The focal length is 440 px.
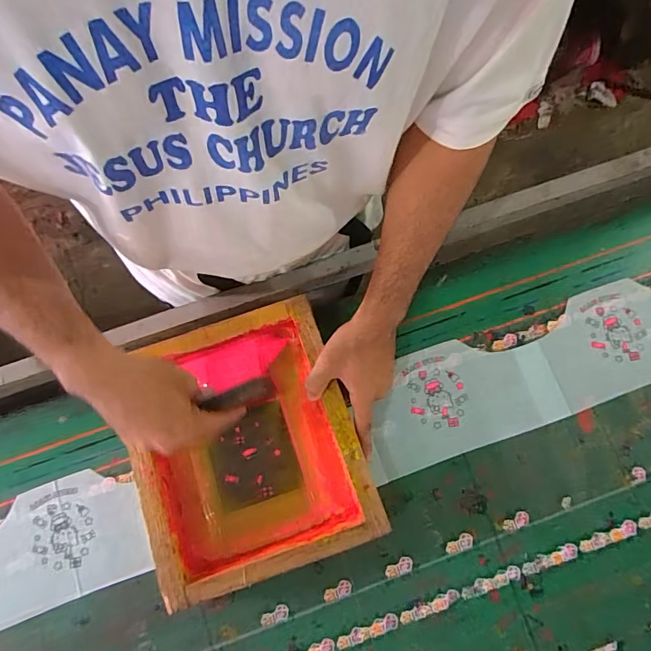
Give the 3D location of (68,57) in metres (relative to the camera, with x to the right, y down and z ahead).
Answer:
(-0.117, -0.122, 0.202)

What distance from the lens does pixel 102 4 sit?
0.188 metres

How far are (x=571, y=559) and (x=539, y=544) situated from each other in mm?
40

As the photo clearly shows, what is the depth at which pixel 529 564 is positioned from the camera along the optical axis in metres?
0.524

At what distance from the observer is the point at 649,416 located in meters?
0.556

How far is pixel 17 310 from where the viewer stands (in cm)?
36.1

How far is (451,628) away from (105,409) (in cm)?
45.3

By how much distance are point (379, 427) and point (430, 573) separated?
0.177 m

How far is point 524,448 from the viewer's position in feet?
1.814

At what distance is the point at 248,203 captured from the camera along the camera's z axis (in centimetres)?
34.8

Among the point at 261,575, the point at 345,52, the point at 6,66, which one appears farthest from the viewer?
the point at 261,575

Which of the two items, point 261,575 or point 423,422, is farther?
point 423,422

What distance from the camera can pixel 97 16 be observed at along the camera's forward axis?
0.191 metres

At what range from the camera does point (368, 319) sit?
49.7cm

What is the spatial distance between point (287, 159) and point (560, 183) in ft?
1.582

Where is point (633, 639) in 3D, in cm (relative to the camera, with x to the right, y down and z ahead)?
(35.6, 36.3, 51.3)

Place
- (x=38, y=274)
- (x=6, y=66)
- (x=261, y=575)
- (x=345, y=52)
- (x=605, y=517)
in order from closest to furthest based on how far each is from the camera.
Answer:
(x=6, y=66)
(x=345, y=52)
(x=38, y=274)
(x=261, y=575)
(x=605, y=517)

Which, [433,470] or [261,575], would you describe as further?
[433,470]

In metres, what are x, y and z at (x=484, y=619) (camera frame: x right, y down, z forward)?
(0.184, 0.339, 0.512)

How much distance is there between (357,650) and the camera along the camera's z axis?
1.661 feet

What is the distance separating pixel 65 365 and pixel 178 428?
110mm

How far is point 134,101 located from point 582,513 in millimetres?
613

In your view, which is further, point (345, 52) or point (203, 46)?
point (345, 52)
